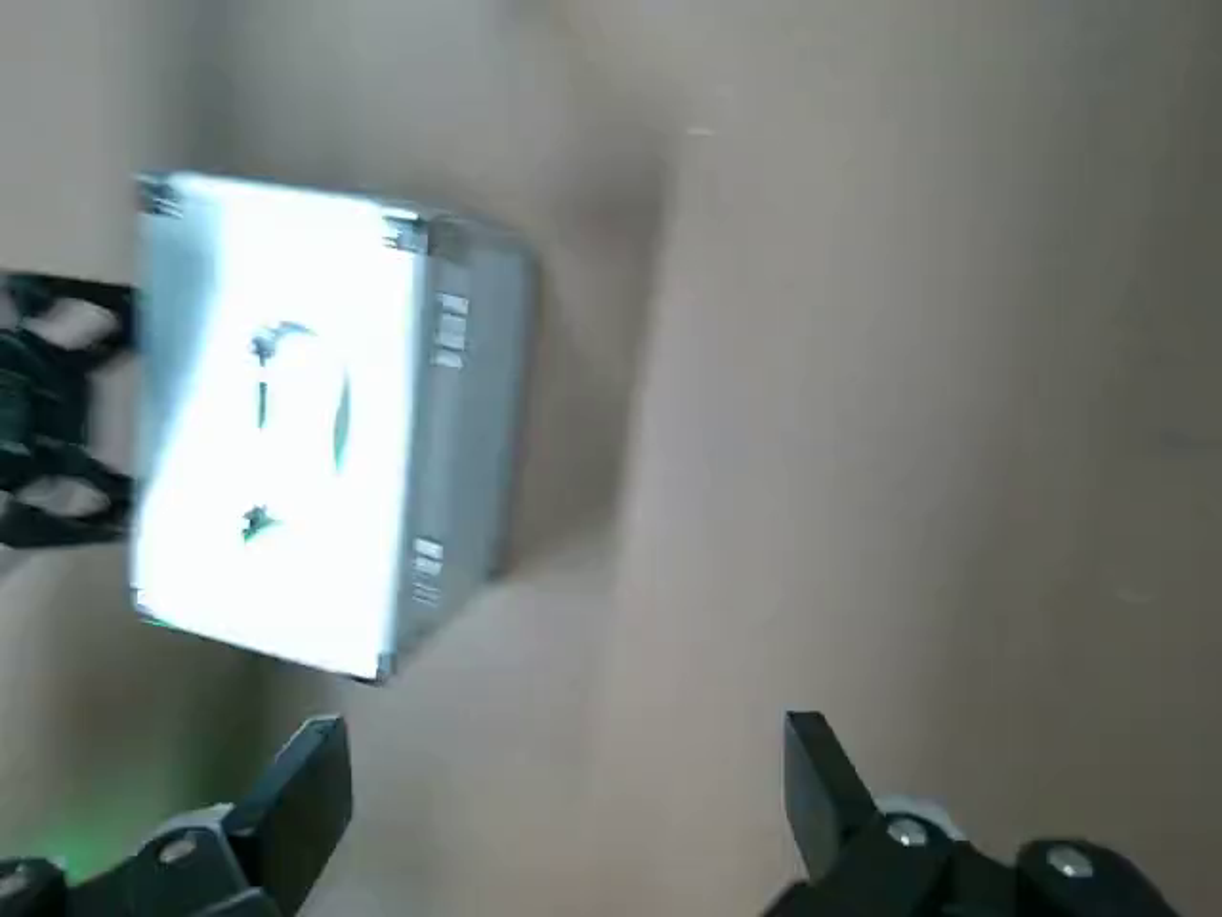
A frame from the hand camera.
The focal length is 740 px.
Query: is the closed kit thinner than 500 millimeters across
Result: Yes.
